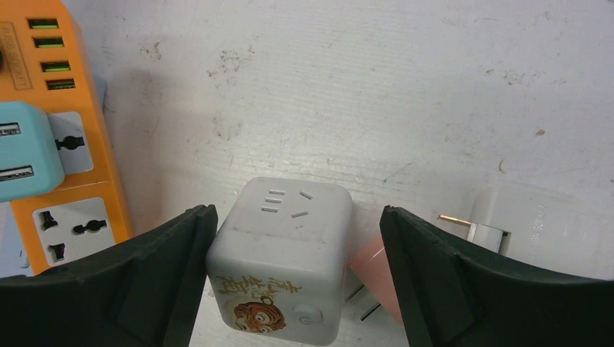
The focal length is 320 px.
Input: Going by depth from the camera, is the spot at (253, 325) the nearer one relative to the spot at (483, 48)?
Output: yes
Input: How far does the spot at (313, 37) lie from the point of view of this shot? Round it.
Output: approximately 0.22 m
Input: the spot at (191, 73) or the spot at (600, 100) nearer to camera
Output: the spot at (600, 100)
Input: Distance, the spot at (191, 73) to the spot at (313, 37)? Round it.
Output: approximately 0.09 m
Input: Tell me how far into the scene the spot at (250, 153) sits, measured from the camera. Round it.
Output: approximately 0.21 m
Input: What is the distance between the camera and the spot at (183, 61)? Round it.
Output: approximately 0.24 m
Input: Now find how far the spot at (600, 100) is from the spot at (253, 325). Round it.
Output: approximately 0.22 m
